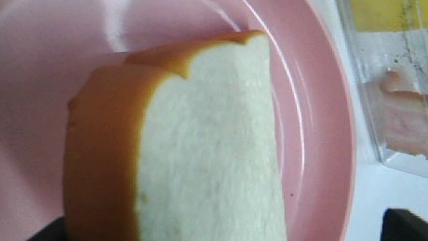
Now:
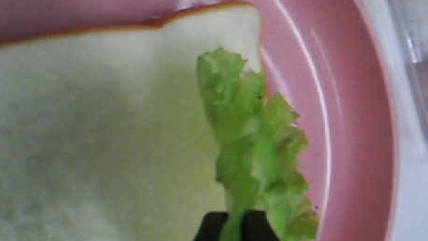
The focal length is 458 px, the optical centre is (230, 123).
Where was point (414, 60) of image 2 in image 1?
[364, 80]
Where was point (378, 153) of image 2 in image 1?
[340, 151]
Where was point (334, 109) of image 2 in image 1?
[307, 116]
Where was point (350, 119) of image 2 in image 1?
[319, 124]
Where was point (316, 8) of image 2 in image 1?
[296, 38]
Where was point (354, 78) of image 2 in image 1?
[322, 92]
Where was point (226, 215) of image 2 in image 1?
on the gripper
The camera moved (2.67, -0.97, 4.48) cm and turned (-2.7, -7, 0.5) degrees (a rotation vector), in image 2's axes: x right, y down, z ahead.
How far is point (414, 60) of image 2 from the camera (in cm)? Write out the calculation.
Match in image 1: (364, 80)
Lens distortion: small
Without the rotation = (364, 80) rotated by (2.7, 7, -0.5) degrees = (428, 54)
Shift in x = 428 - 414 = 14 px
Pixels from centre = 428 - 230 = 198 px
Depth = (focal length * move right - pixels from centre * move ahead) / shift = (458 * 2.67 - 198 * 4.48) / 14 = (1222.86 - 887.04) / 14 = 335.82 / 14 = 24.0 cm
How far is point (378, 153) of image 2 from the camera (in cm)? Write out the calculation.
Match in image 1: (340, 151)
Lens distortion: small
Without the rotation = (340, 151) rotated by (2.7, 7, -0.5) degrees = (401, 129)
Shift in y = 129 - 153 = -24 px
Pixels from centre = 129 - 123 = 6 px
Depth = (focal length * move down - pixels from centre * move ahead) / shift = (458 * (-0.97) - 6 * 4.48) / (-24) = (-444.26 - 26.88) / (-24) = -471.14 / (-24) = 19.6 cm
